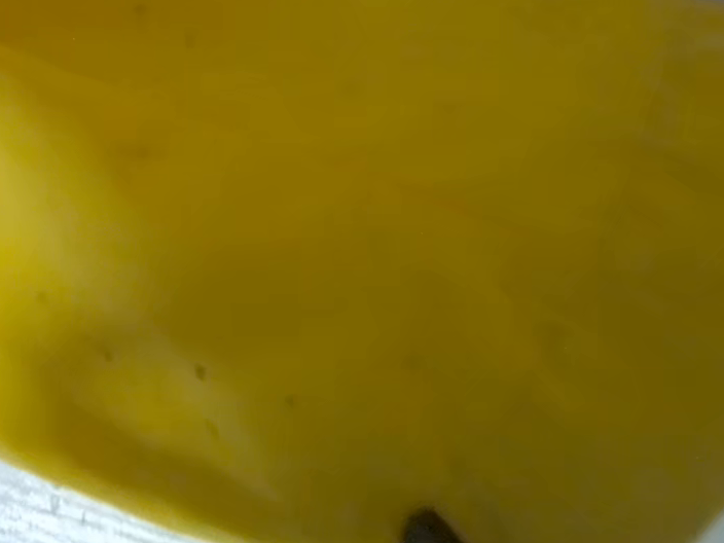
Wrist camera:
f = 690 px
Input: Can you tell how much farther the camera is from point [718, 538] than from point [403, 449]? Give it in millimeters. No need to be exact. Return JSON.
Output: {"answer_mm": 60}
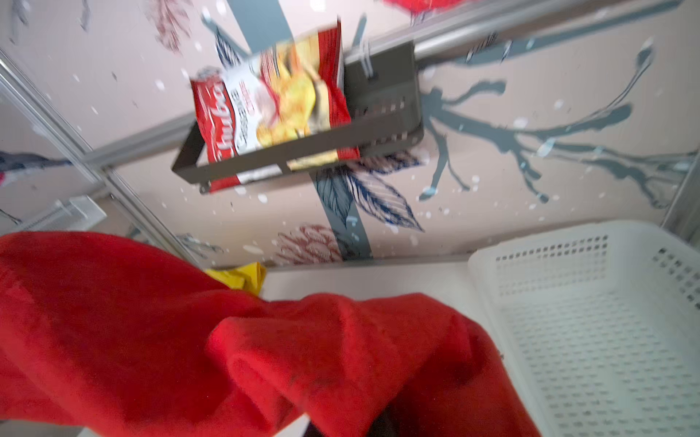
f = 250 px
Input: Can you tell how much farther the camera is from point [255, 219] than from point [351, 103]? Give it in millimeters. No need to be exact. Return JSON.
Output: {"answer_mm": 290}
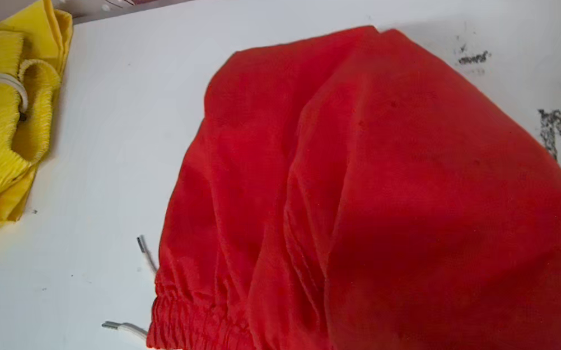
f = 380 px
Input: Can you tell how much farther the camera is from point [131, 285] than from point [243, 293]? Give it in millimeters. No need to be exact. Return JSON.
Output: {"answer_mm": 90}
